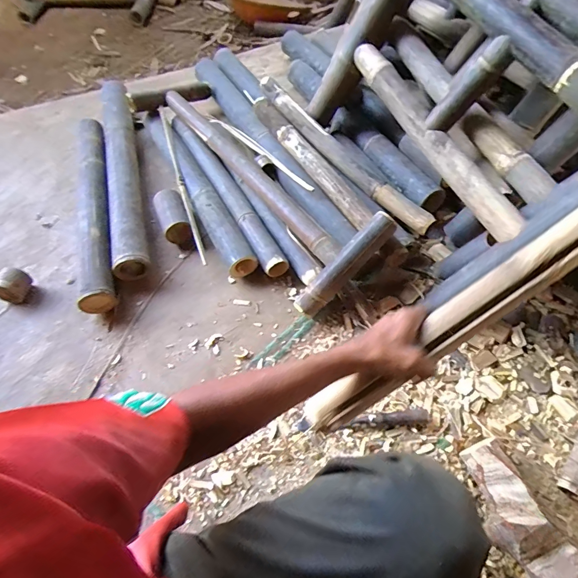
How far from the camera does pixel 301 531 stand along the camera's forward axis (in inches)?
12.26

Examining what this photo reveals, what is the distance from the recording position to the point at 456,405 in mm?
725

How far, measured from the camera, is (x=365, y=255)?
30.40 inches

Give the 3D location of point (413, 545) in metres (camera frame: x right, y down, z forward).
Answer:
(0.088, 0.182, 0.268)

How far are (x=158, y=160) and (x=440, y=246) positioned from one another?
0.810 metres

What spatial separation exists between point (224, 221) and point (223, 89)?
55.6cm

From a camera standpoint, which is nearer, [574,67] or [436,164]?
[574,67]

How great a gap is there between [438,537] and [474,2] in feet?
2.768

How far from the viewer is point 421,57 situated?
84.7cm

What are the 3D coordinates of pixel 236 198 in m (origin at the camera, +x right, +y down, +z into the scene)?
(-0.134, -0.230, 0.959)

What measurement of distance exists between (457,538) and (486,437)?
19.60 inches

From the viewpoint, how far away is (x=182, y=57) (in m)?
1.716

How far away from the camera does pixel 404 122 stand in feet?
2.700

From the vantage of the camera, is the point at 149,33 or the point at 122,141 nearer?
the point at 122,141

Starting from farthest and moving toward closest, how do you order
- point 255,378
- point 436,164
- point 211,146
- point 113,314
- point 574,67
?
point 211,146
point 113,314
point 436,164
point 574,67
point 255,378

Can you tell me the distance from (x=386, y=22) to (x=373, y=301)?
0.638 m

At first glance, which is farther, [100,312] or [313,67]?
[313,67]

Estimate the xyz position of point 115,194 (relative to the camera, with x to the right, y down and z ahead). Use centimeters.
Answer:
(-43.7, -23.9, 95.6)

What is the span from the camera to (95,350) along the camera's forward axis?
811mm

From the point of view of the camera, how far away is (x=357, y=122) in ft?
3.615

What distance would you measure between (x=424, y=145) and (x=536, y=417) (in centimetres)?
57.9

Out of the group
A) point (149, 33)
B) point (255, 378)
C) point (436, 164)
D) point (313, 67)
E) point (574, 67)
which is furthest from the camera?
point (149, 33)

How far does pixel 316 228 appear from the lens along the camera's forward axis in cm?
83.4
